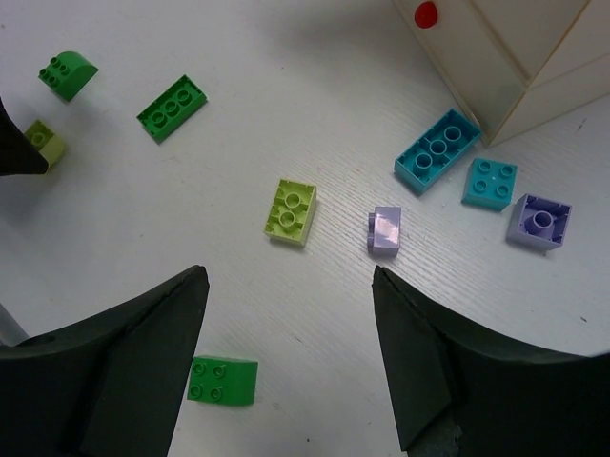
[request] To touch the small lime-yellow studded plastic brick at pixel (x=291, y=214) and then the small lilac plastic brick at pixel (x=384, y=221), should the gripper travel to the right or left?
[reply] right
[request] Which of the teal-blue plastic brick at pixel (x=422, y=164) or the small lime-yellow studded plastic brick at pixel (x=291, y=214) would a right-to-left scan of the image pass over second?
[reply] the small lime-yellow studded plastic brick
